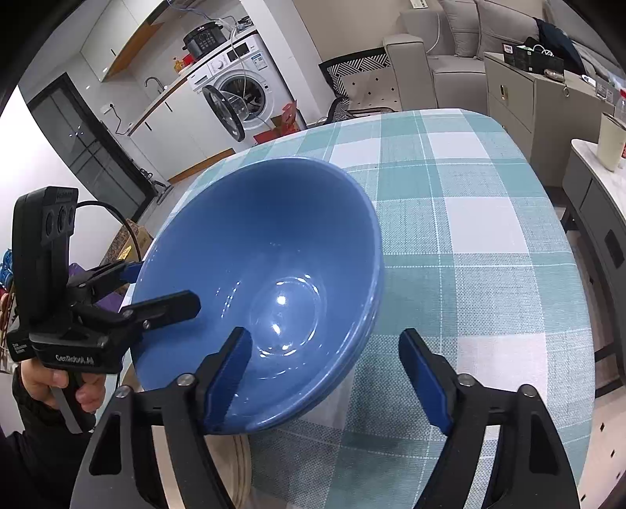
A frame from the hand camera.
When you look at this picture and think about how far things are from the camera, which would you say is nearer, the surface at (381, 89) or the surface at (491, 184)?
the surface at (491, 184)

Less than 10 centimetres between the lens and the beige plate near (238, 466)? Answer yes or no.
no

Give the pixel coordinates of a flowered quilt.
no flowered quilt visible

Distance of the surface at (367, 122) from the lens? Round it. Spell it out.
thirty-seven centimetres

